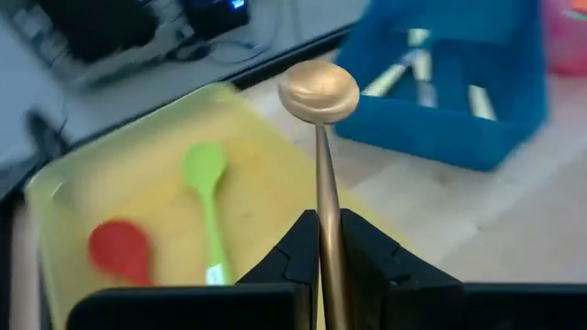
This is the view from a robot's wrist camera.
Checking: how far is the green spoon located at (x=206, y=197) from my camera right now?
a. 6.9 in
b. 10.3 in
b. 10.3 in
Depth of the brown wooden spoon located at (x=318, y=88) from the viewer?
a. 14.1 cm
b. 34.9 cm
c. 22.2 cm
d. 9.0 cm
a. 14.1 cm
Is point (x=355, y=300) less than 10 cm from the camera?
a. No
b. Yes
b. Yes
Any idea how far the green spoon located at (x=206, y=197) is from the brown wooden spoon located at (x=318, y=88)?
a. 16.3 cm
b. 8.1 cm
a. 16.3 cm
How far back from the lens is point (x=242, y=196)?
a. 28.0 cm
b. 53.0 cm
a. 28.0 cm
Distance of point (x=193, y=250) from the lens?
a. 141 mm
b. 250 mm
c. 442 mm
b. 250 mm
